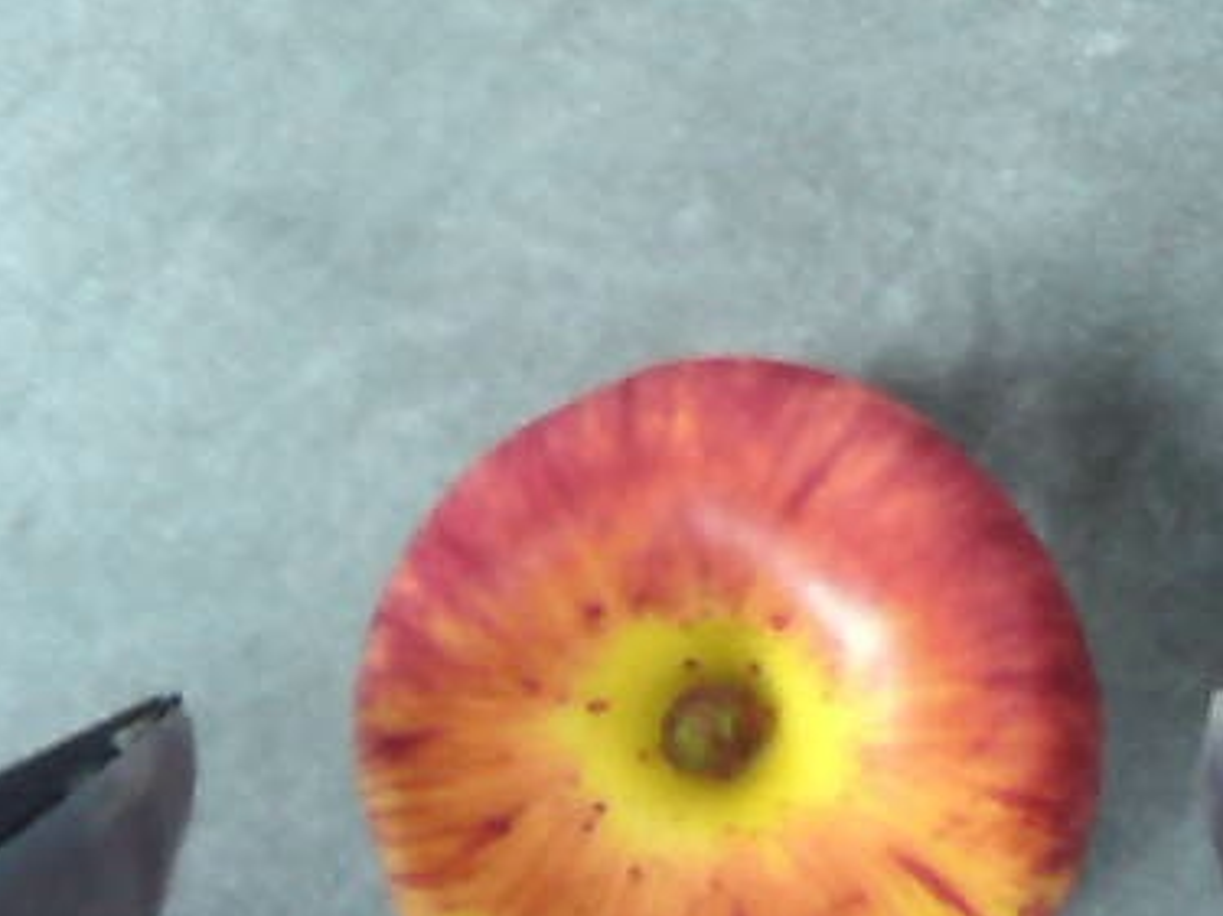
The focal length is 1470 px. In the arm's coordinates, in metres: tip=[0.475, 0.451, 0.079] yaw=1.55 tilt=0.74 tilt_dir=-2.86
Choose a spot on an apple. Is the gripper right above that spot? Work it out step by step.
Apple: at (728, 715)
Going straight down, the gripper lands at: (729, 735)
Offset right in the image: about 0.004 m
Offset up in the image: about 0.000 m
Image right, in the arm's axes = (cos(yaw), sin(yaw)) = (cos(1.55), sin(1.55)) = (0.021, 1.000)
Image up, in the arm's axes = (-sin(yaw), cos(yaw)) = (-1.000, 0.021)
Move = offset right * image right + offset up * image up = 0.004 * (0.021, 1.000) + 0.000 * (-1.000, 0.021) = (0.000, 0.004) m
Goal = tip + move = (0.475, 0.451) + (0.000, 0.004) = (0.475, 0.455) m
Distance to move = sqrt(0.000^2 + 0.004^2) = 0.004 m
Lined up (within 0.02 m)? 0.004 < 0.02, so yes
